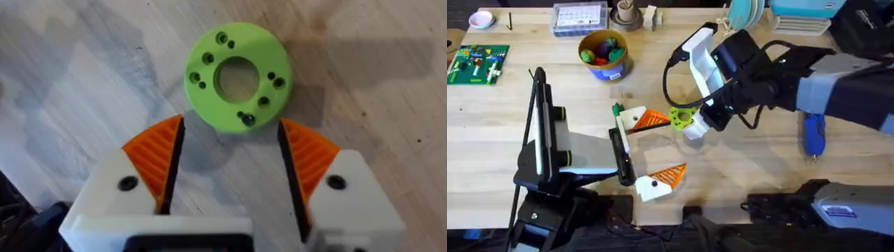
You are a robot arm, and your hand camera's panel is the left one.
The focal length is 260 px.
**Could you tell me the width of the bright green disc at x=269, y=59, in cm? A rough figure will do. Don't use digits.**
Nine centimetres.

